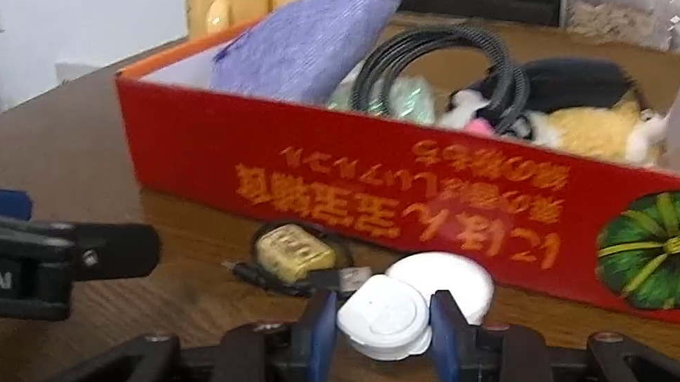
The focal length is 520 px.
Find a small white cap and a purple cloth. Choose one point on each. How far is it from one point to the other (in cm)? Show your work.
Small white cap: at (383, 320), depth ≈ 14.3 cm
Purple cloth: at (295, 56), depth ≈ 25.7 cm
Gap in the image plane ≈ 11.2 cm
Depth gap = 25.7 - 14.3 = 11.4 cm
Distance = √(gap in the image plane² + depth gap²) = √(11.2² + 11.4²) = 16.0 cm
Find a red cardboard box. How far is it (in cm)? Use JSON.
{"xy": [666, 241], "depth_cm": 17.8}
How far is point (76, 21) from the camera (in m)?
1.087
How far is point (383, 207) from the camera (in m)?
0.224
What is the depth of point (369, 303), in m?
0.148
